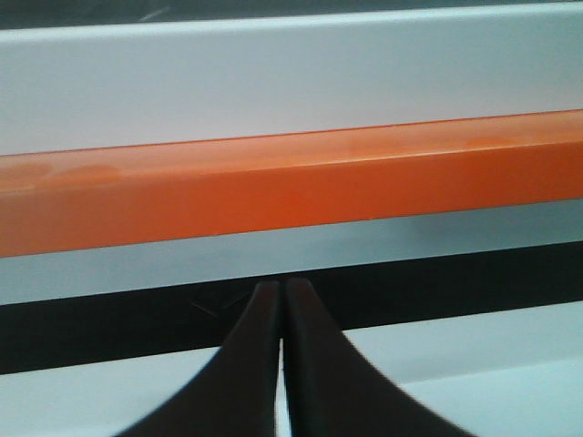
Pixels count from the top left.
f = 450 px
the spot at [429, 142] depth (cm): 14.8
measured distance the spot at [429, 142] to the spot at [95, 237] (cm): 11.0
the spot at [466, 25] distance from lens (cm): 14.3
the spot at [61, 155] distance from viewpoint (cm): 14.2
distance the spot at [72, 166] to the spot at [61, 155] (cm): 0.8
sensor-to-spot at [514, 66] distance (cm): 15.4
